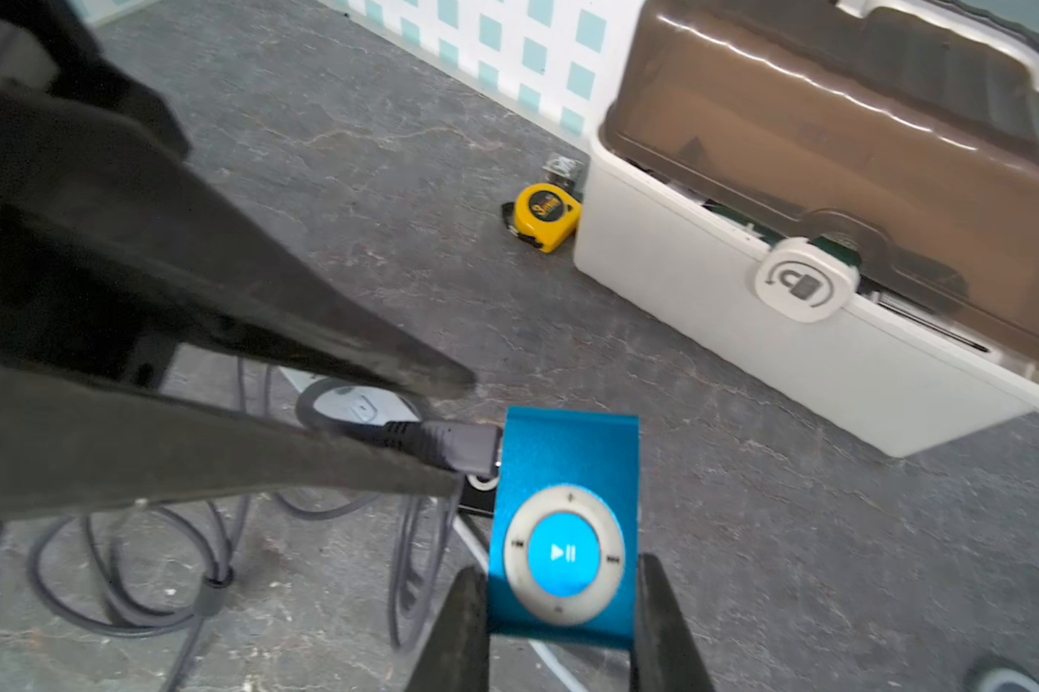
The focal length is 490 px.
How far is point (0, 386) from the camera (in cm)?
6.5
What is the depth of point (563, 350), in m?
0.402
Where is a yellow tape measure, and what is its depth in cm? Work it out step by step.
Location: (545, 212)
Edge pixels: (519, 237), (565, 191)
Size in the image = √((565 - 519)² + (237 - 191)²) = 65 px
Physical size ≈ 6.1 cm
Depth = focal length · physical size / size in the image = 490 · 6.1 / 65 = 46.0 cm
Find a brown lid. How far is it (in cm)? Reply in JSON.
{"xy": [1031, 188], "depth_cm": 22.5}
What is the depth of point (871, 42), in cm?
26.0
